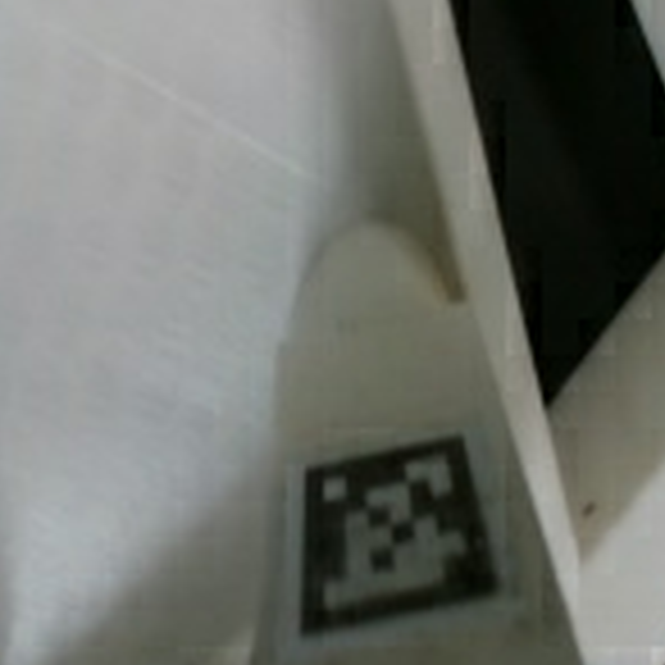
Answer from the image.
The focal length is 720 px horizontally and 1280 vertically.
sensor-to-spot at pixel (266,102) distance:
118 millimetres
sensor-to-spot at pixel (266,38) distance:
115 millimetres
camera depth of the spot at pixel (252,271):
124 millimetres
distance from camera to the spot at pixel (248,307):
125 millimetres
the spot at pixel (29,184) depth (from camera):
120 millimetres
